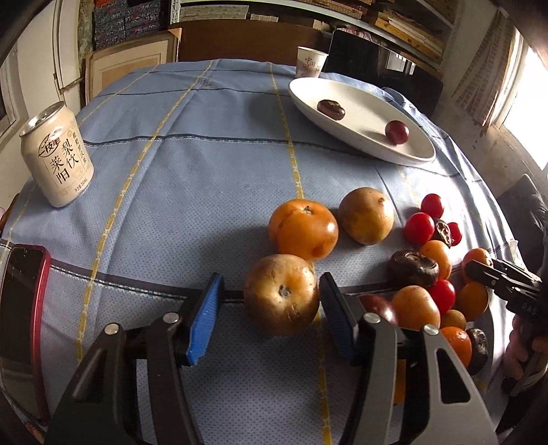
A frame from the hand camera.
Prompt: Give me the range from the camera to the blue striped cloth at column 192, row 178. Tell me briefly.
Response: The depth is 173 millimetres.

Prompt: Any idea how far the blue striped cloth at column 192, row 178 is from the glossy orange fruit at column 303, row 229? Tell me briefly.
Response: The distance is about 112 millimetres.

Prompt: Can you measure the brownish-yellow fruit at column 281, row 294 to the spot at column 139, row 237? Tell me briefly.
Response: About 110 millimetres.

